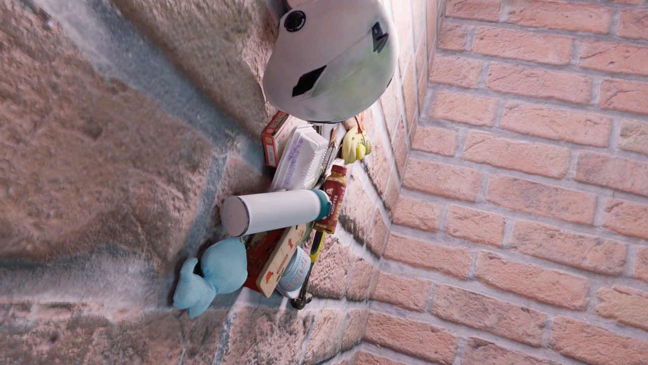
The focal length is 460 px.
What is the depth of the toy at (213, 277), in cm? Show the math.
Opposite edges: (173, 300), (246, 251)
Physical size across the line of sight ≈ 14.1 cm
Apparent size = √((246 - 173)² + (300 - 251)²) = 88 px
Distance = focal length · physical size / apparent size = 460 · 14.1 / 88 = 73.7 cm
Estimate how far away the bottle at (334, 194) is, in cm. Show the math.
Opposite edges: (339, 165), (324, 231)
Physical size across the line of sight ≈ 17.6 cm
Apparent size = √((339 - 324)² + (231 - 165)²) = 68 px
Distance = focal length · physical size / apparent size = 460 · 17.6 / 68 = 119.1 cm
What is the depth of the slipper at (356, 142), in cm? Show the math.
Opposite edges: (354, 125), (354, 162)
Physical size across the line of sight ≈ 11.3 cm
Apparent size = 162 - 125 = 37 px
Distance = focal length · physical size / apparent size = 460 · 11.3 / 37 = 140.5 cm
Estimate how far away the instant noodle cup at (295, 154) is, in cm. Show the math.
Opposite edges: (311, 124), (287, 190)
Physical size across the line of sight ≈ 14.2 cm
Apparent size = √((311 - 287)² + (190 - 124)²) = 70 px
Distance = focal length · physical size / apparent size = 460 · 14.2 / 70 = 93.3 cm
